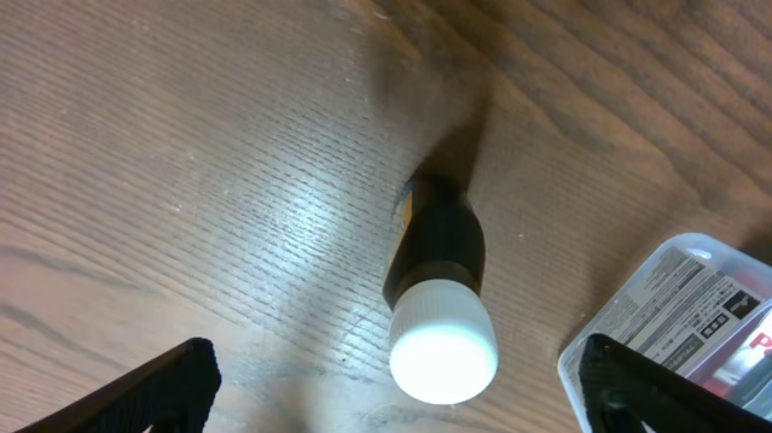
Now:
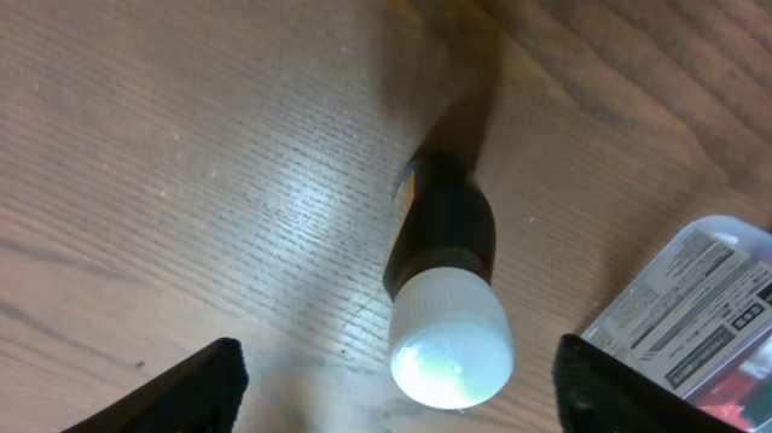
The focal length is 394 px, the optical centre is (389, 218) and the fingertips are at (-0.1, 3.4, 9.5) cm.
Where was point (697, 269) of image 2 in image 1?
[672, 282]
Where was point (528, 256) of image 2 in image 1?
[518, 270]
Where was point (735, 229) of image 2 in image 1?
[707, 246]
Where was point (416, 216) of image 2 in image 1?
[413, 233]
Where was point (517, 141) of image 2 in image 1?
[507, 164]
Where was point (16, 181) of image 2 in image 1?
[40, 197]
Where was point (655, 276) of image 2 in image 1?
[635, 289]
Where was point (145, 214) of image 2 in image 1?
[160, 228]
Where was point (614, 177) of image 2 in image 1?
[596, 197]
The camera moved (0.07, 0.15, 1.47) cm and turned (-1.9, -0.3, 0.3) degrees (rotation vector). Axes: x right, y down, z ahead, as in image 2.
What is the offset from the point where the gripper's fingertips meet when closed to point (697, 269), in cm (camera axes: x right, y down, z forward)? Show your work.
Match in image 1: (672, 282)
Lens distortion: small
With the camera's turn undone = (672, 282) rotated by (1.9, 0.3, -0.3) degrees = (674, 267)
Shift in x = 674 − 697 = -23 px
Pixels from centre = 674 − 389 = 285 px
Depth = (focal length × move right − pixels from centre × move ahead) ÷ shift = (394 × 0.07 − 285 × 1.47) ÷ (-23) = (27.58 − 418.95) ÷ (-23) = -391.37 ÷ (-23) = 17.0 cm
Right of the camera ≈ 13.5 cm
Down from the camera ≈ 2.3 cm
Offset = (right, down, depth) − fingertips = (13.5, 2.3, 17.0) − (-0.1, 3.4, 9.5) = (13.6, -1.1, 7.5) cm
Between the fingers? no
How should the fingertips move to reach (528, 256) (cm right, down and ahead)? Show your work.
Match in image 1: (518, 270)
Lens distortion: small
With the camera's turn undone = (518, 270) rotated by (1.9, 0.3, -0.3) degrees = (520, 256)
Shift in x = 520 − 528 = -8 px, too small to triangulate
Depth by eye ≈ 20.2 cm
Right of the camera = (x − centre x) × depth ÷ focal length = (528 − 389) × 20.2 ÷ 394 = 7.1 cm
Down from the camera = (y − centre y) × depth ÷ focal length = (256 − 218) × 20.2 ÷ 394 = 1.9 cm
Offset = (right, down, depth) − fingertips = (7.1, 1.9, 20.2) − (-0.1, 3.4, 9.5) = (7.2, -1.5, 10.7) cm
Between the fingers? no
